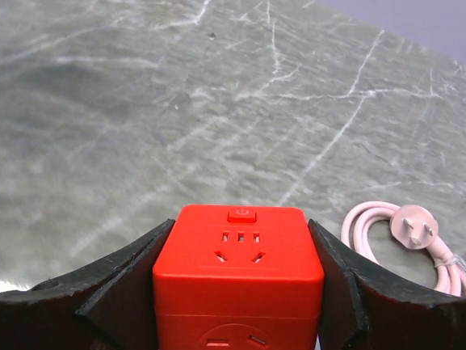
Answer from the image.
Quick check: width of the plug at (x=413, y=226)? Roughly is fine. Reply in plain English. Answer: Edge to edge, the plug at (x=413, y=226) spans 4 cm.
